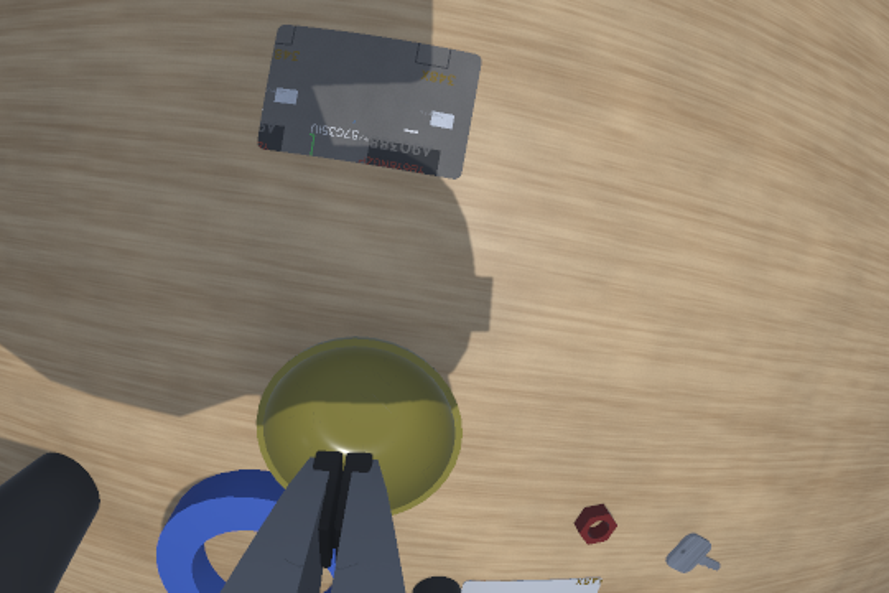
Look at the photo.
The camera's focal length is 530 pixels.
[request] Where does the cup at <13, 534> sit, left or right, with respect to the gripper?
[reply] left
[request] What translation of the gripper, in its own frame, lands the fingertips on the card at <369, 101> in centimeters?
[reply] right by 0.3, then up by 10.5, then forward by 9.9
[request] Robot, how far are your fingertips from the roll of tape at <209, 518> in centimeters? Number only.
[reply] 13.3
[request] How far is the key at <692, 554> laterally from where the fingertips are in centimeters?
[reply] right by 19.4
